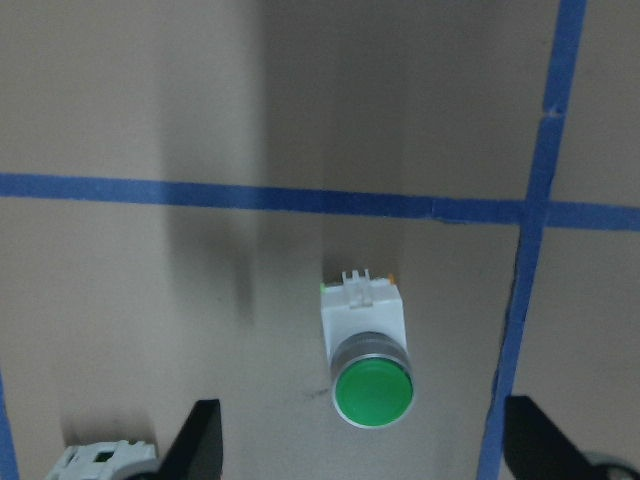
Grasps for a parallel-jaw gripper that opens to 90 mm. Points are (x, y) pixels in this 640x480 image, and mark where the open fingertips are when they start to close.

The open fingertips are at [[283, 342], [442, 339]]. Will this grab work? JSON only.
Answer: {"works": true}

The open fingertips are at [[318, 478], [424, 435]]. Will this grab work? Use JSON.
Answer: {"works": false, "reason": "misses"}

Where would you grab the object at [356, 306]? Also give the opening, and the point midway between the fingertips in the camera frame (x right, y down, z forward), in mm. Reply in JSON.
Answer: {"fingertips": [[298, 346], [433, 325]], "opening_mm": 51, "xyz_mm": [15, 37, 174]}

